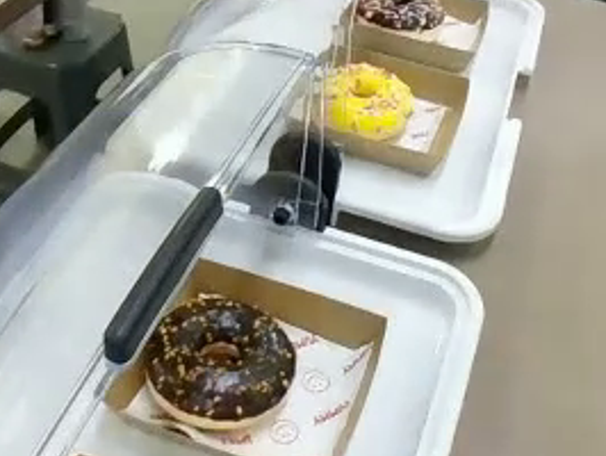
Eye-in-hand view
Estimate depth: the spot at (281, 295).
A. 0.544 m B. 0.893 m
A.
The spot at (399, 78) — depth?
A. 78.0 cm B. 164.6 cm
A.
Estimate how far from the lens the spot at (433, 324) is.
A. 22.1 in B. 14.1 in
A.
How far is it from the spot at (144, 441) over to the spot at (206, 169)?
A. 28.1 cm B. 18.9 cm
B.
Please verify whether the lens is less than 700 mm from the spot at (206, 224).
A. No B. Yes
B.
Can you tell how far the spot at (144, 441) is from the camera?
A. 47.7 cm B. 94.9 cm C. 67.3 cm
A.
